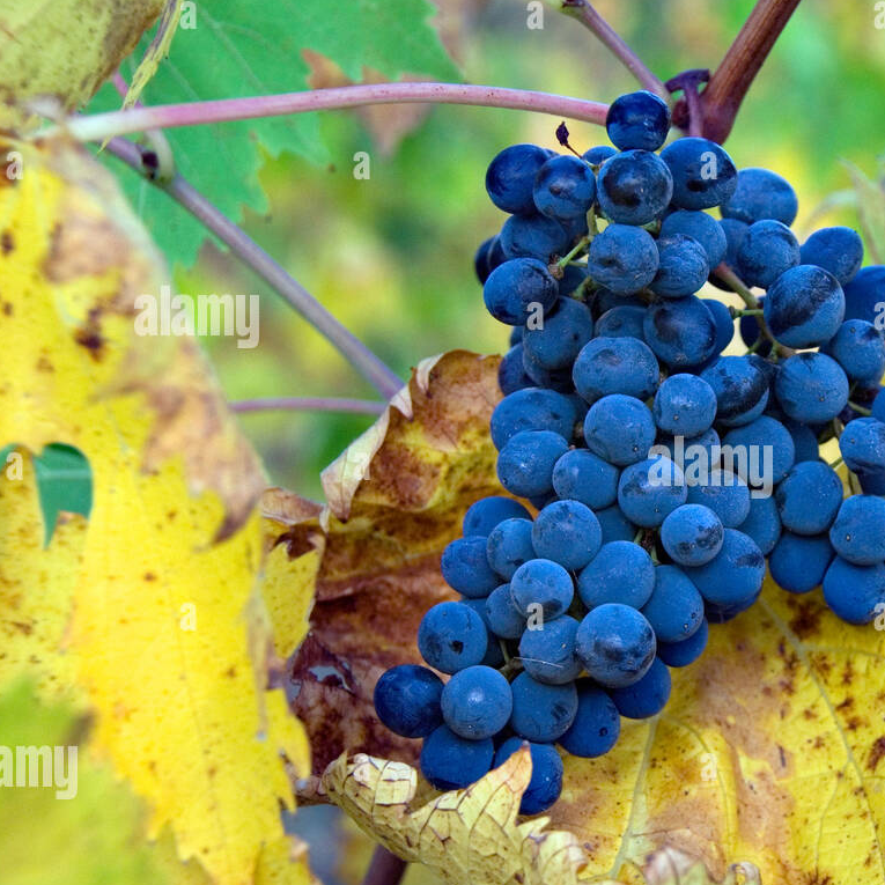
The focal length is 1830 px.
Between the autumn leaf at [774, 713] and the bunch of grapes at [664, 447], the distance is 6.1 cm.
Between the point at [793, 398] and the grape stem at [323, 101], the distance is 10.7 cm.
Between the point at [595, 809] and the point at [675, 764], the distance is 1.9 cm.
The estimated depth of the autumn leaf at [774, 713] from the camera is 37.2 cm.
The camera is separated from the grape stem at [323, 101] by 35.2 cm.
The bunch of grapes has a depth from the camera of 35.2 cm.
